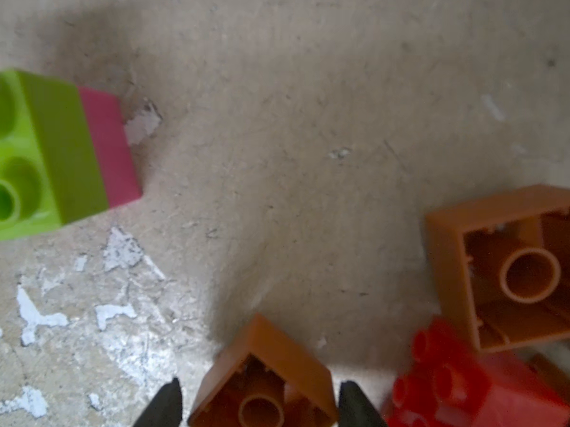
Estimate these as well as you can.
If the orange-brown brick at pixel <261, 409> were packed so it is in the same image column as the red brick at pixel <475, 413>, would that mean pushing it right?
Yes
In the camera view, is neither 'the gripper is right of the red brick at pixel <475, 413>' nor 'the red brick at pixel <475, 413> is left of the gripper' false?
No
